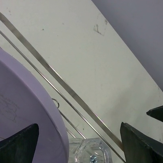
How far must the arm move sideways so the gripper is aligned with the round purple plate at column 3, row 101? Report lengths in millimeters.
It comes to 95 millimeters to the left.

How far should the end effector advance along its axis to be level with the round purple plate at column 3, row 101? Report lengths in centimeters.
4.1 centimeters along the approach axis.

